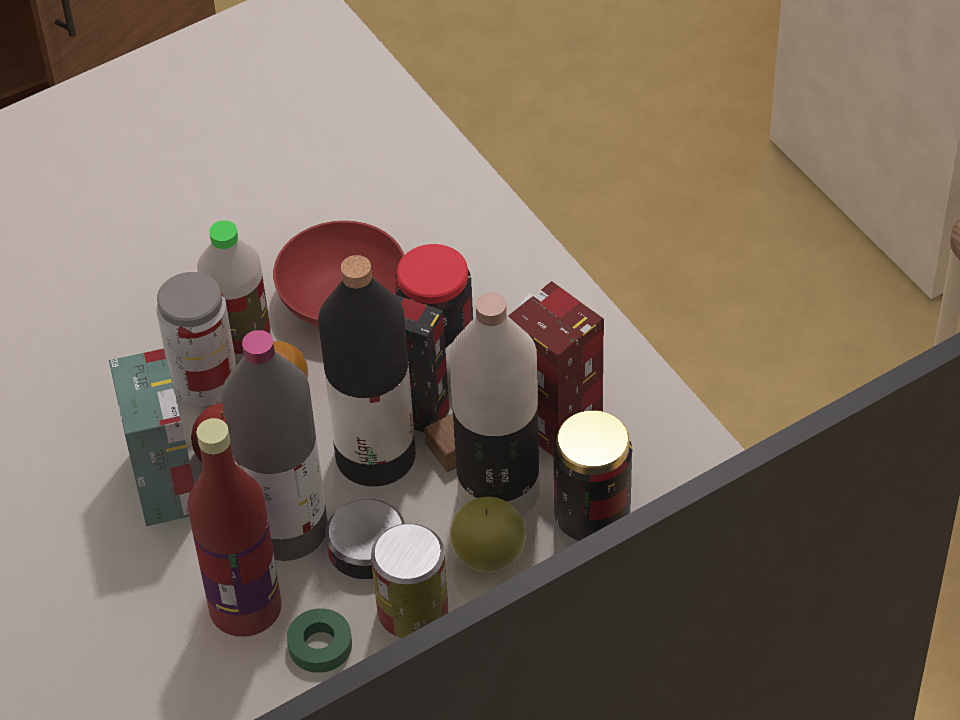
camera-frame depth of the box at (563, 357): 2.57 meters
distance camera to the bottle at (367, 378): 2.54 meters
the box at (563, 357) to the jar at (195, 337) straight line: 0.40 meters
